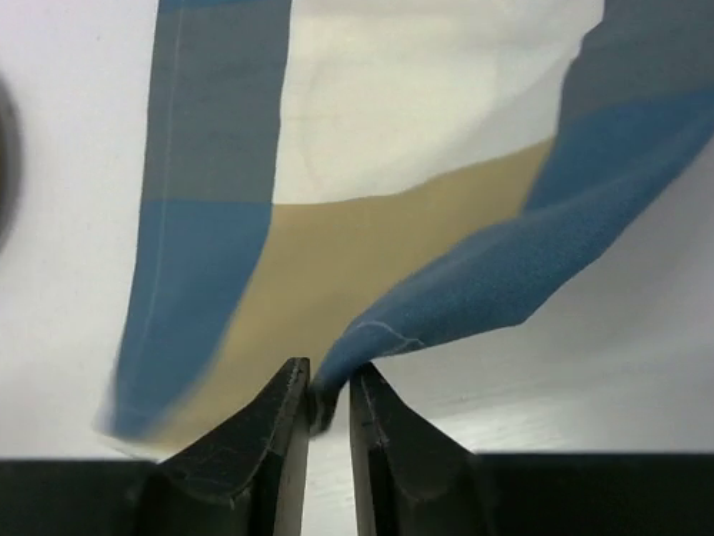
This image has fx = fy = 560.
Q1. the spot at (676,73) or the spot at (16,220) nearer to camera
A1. the spot at (676,73)

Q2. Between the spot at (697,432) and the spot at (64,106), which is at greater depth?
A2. the spot at (64,106)

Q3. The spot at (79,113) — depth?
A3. 0.432 m

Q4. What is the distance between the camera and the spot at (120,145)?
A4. 0.416 m

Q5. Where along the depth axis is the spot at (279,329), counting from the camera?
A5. 0.358 m

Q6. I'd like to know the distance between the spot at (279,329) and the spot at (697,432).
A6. 0.236 m

